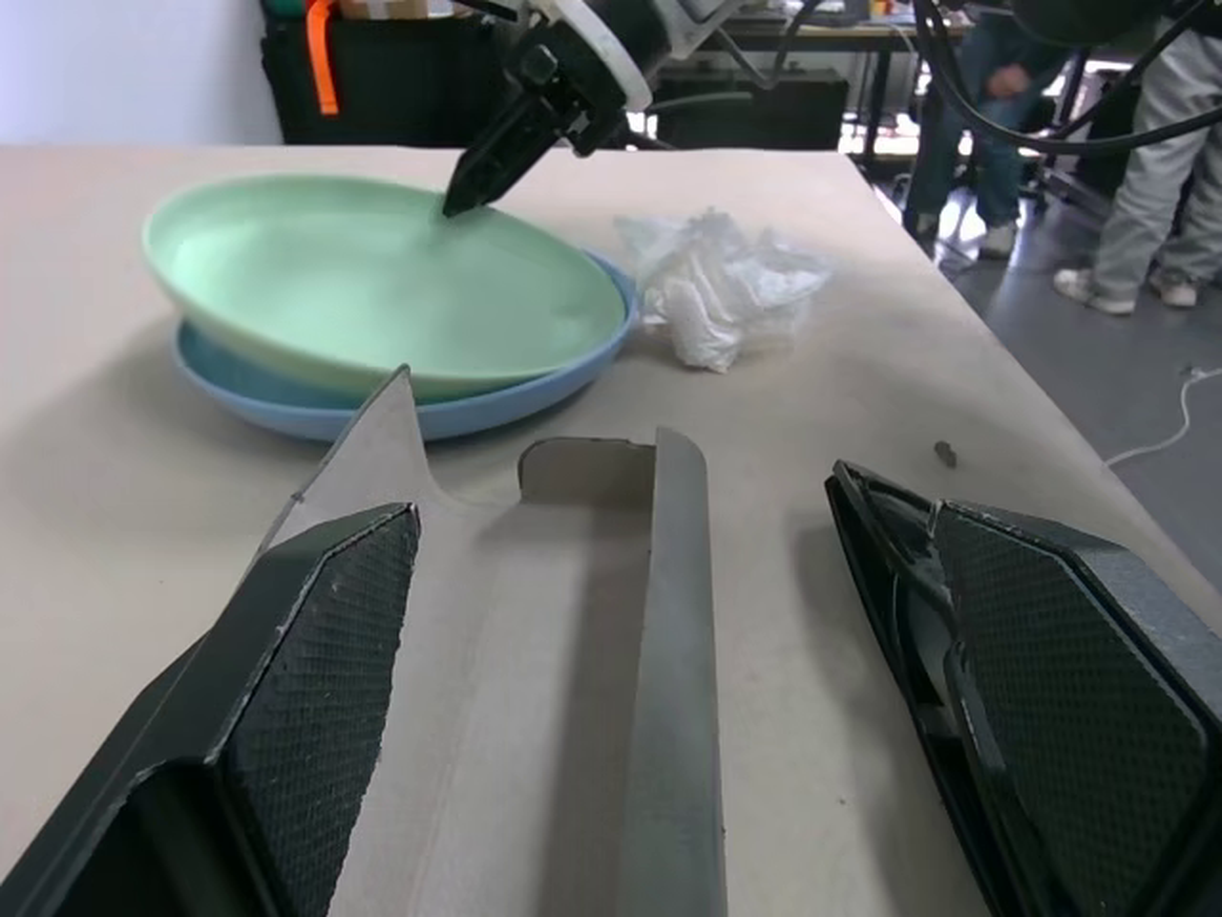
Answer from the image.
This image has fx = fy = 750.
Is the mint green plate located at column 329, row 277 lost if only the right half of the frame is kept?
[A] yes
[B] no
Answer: [A]
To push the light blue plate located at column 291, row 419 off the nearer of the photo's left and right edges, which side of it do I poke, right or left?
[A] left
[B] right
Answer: [B]
